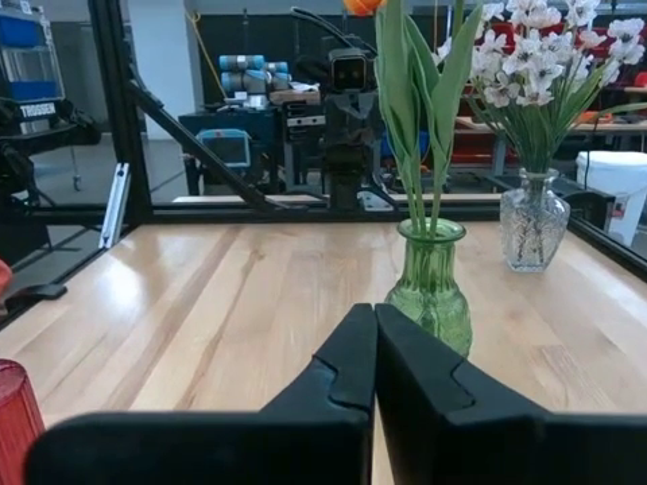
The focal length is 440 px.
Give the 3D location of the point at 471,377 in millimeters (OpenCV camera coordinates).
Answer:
(23, 21, 66)

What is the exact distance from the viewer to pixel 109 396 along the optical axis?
1.161 feet

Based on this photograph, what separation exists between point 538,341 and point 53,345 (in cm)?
47.0

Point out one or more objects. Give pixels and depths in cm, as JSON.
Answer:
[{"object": "green vase", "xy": [432, 282], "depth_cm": 31.9}]

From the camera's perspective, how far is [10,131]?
0.722 meters

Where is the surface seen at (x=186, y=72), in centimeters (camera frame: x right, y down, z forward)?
(-161.0, -201.1, 515.9)

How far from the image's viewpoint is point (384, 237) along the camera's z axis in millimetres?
684

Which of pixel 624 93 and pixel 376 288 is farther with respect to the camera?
pixel 624 93

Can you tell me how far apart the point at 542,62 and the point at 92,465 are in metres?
0.428

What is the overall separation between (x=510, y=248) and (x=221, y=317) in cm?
36.3

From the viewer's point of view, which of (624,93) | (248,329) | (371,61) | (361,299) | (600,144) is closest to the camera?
(248,329)

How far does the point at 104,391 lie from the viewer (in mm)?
361

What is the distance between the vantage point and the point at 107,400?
0.351m

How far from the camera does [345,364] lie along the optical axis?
0.071m

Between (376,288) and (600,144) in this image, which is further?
(600,144)

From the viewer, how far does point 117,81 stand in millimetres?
684

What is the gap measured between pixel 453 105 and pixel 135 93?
601mm

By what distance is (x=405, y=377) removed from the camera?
0.074 metres
